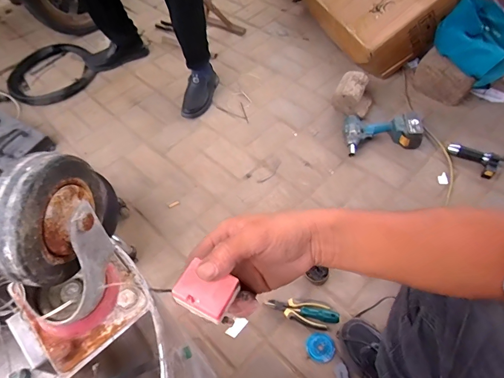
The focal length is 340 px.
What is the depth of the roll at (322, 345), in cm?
80.5
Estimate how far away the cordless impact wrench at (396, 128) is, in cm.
114.1
